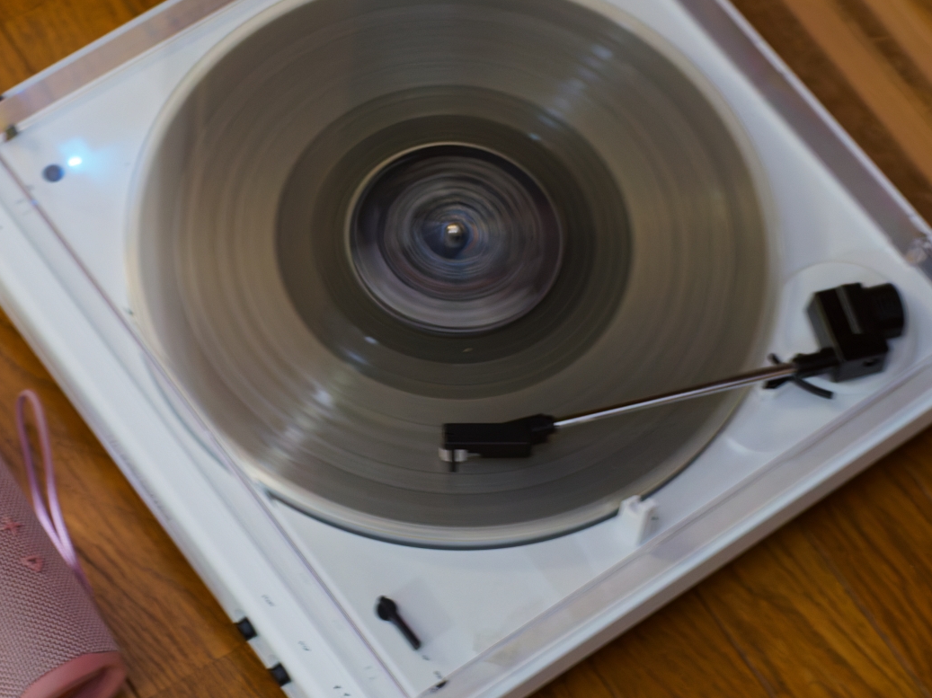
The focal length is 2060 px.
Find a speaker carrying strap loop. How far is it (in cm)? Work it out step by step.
Location: (50, 472)
Endpoints: (21, 393), (88, 590)
Apparent span = √((88 − 21)² + (590 − 393)²) = 208 px
Real span ≈ 9.8 cm
Depth = focal length × real span / apparent span = 2060 × 9.8 / 208 = 97.1 cm
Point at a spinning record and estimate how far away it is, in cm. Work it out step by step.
Location: (449, 248)
Endpoints: (137, 216), (773, 280)
Apparent span = √((773 − 137)² + (280 − 216)²) = 639 px
Real span ≈ 28.7 cm
Depth = focal length × real span / apparent span = 2060 × 28.7 / 639 = 92.5 cm
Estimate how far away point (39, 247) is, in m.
0.938
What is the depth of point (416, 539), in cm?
88.1
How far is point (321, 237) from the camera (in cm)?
92.1
